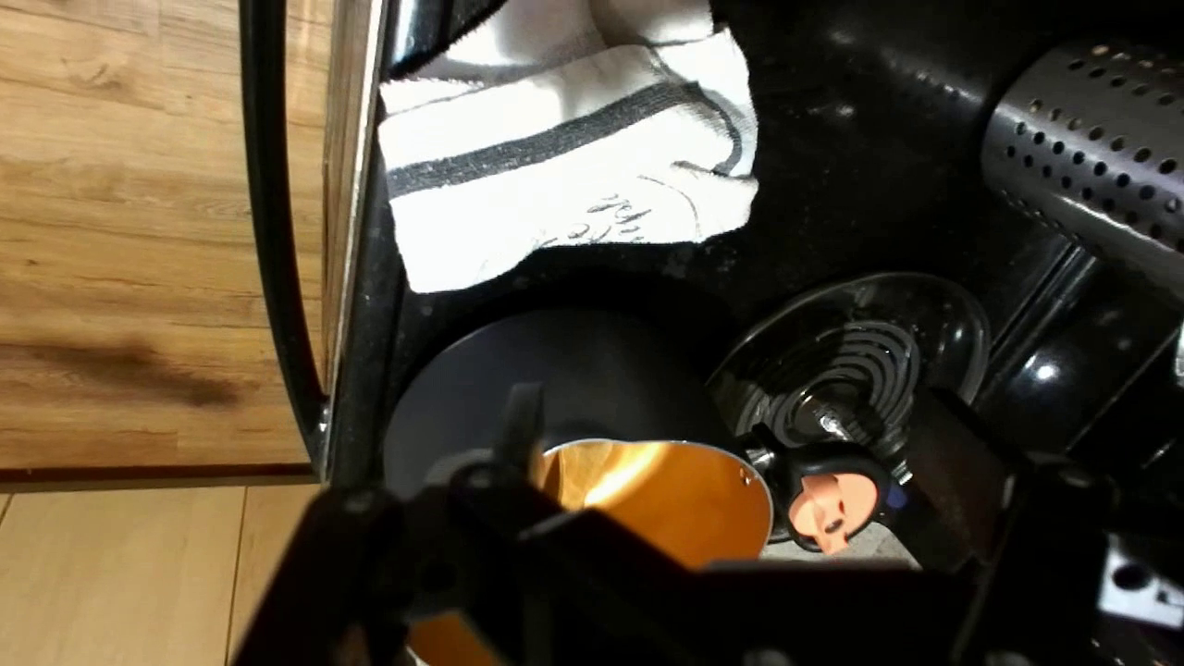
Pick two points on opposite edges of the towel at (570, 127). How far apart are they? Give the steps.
Actual size ≈ 19.2 cm
Edge pixels: (386, 164), (749, 92)
Size in the image = √((749 − 386)² + (164 − 92)²) = 370 px
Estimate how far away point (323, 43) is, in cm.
116.6
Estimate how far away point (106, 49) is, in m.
1.07
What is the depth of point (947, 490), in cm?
14.2
